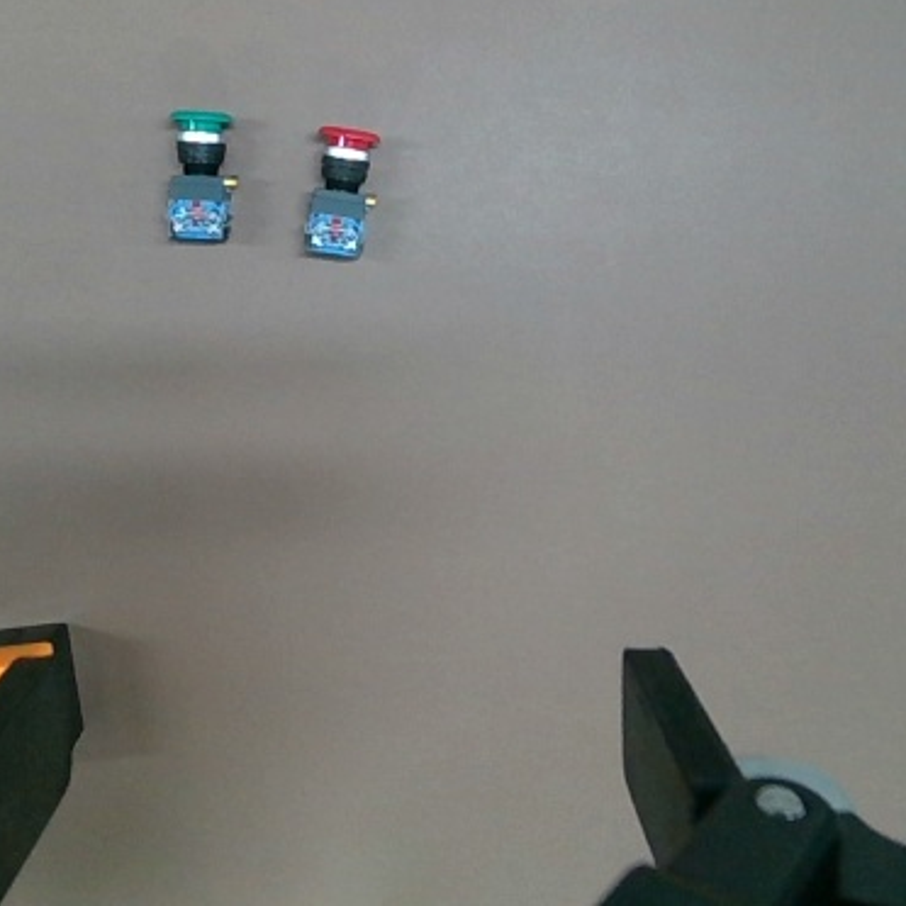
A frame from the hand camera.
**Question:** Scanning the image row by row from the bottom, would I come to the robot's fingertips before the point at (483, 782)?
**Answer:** no

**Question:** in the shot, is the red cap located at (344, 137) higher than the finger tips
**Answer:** yes

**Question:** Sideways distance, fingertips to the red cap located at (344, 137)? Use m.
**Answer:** left 0.023 meters

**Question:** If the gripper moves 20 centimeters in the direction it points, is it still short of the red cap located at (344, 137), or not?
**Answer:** yes

